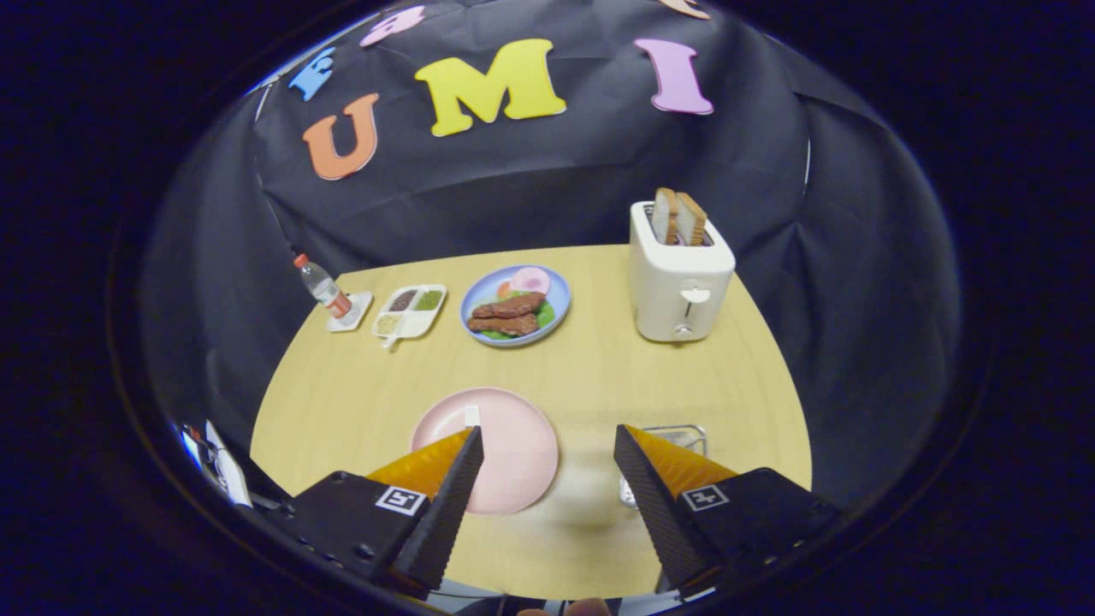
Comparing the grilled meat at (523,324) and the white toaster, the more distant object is the grilled meat.
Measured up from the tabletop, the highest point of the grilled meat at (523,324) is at 38 mm.
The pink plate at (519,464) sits 294 mm from the camera.
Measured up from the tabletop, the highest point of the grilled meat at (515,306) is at 47 mm.
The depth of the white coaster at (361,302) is 566 mm.
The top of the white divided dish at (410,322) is 29 mm above the tabletop.
